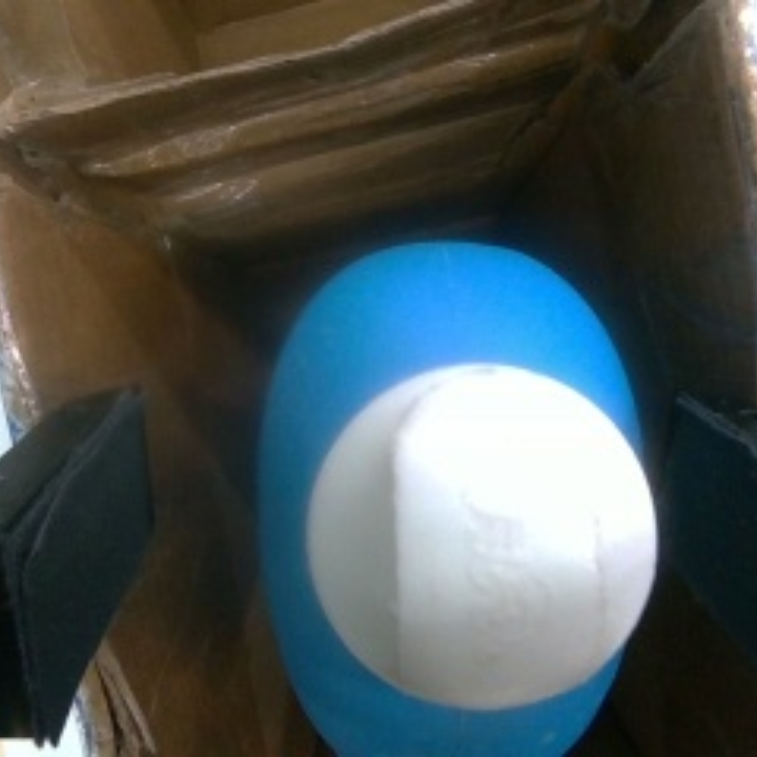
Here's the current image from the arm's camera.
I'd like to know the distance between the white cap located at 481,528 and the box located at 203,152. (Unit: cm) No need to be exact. 10 centimeters
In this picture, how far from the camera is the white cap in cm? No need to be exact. 6 centimeters
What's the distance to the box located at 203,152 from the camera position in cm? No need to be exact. 13 centimeters
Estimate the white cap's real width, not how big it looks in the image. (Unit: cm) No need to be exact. 3 centimeters
